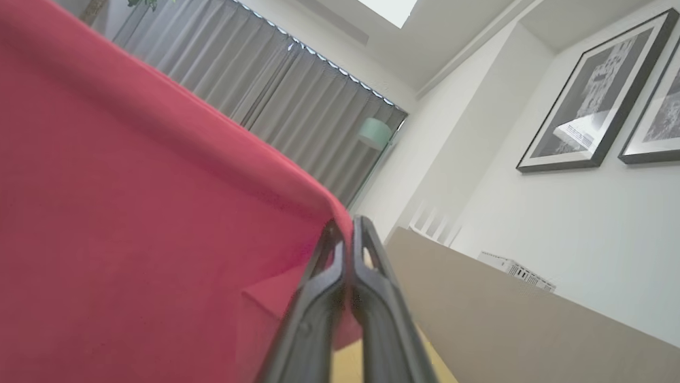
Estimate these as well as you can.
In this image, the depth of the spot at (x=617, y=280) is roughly 0.76 m.
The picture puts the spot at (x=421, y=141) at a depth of 2.33 m.
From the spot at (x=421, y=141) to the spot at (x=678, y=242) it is 1.72 m.
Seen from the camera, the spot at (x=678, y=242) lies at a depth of 0.68 m.
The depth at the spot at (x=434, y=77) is 3.21 m.
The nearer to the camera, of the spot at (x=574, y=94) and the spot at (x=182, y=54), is the spot at (x=574, y=94).
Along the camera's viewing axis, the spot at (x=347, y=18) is 3.31 m out.
